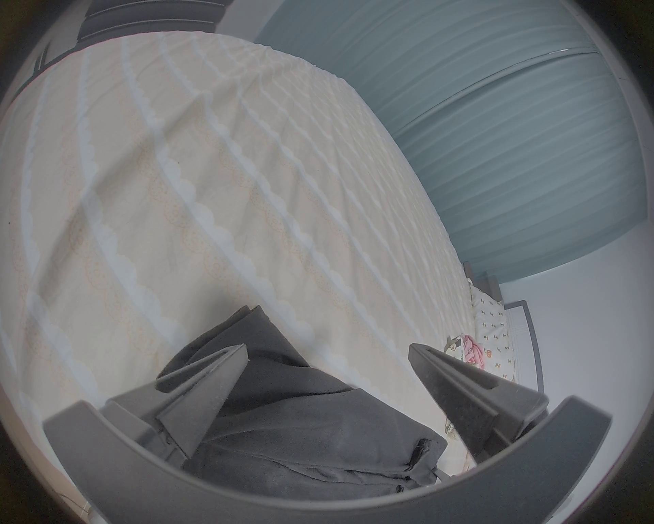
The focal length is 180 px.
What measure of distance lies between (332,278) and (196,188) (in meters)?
0.170

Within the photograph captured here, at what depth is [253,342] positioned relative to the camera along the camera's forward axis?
126mm

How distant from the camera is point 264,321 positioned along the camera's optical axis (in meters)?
0.137

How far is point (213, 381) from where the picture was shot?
60 millimetres

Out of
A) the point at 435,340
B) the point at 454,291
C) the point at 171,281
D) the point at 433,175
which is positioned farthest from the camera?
the point at 433,175

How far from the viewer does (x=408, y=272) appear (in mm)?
368

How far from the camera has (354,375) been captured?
18.7cm

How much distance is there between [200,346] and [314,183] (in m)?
0.233

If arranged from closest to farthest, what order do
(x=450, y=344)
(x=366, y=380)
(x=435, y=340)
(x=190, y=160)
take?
1. (x=190, y=160)
2. (x=366, y=380)
3. (x=435, y=340)
4. (x=450, y=344)

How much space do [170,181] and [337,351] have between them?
0.234 m

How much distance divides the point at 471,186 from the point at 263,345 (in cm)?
155.7

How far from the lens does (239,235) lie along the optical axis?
0.149m

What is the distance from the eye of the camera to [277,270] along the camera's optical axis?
165mm

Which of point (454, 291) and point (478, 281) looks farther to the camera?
point (478, 281)

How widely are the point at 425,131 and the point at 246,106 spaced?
1.302 metres

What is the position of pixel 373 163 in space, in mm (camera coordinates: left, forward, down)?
(-128, 438, -270)

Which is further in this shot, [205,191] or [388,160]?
[388,160]

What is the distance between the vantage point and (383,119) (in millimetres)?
1030

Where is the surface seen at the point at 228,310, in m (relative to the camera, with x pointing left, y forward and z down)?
(0.076, 0.126, 0.038)

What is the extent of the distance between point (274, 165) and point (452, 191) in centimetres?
142.0

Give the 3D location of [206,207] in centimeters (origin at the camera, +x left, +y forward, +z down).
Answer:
(10.5, 13.4, -4.8)

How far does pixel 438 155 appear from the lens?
1014 mm

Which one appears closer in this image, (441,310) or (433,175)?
(441,310)
